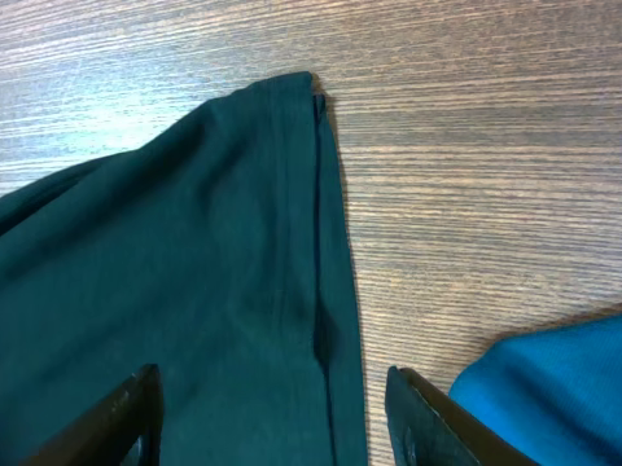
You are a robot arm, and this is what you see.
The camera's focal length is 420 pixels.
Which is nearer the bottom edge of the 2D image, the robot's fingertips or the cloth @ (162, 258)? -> The robot's fingertips are closer to the bottom edge than the cloth @ (162, 258).
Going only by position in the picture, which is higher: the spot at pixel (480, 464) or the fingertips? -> In the picture, the fingertips appear higher than the spot at pixel (480, 464).
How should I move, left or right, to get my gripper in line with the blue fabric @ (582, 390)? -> Right, no doubt.
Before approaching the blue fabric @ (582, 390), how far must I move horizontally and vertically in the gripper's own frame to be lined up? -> It's 10.6 centimetres to the right and 4.1 centimetres down in the gripper's frame.
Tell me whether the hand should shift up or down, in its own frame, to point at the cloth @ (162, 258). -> In the tool frame, the vertical direction toward the cloth @ (162, 258) is down.
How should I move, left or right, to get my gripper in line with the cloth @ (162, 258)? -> Left, no doubt.
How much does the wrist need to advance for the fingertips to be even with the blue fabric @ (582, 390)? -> About 4.0 centimetres, forward only.
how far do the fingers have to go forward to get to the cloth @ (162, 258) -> 11.8 centimetres.
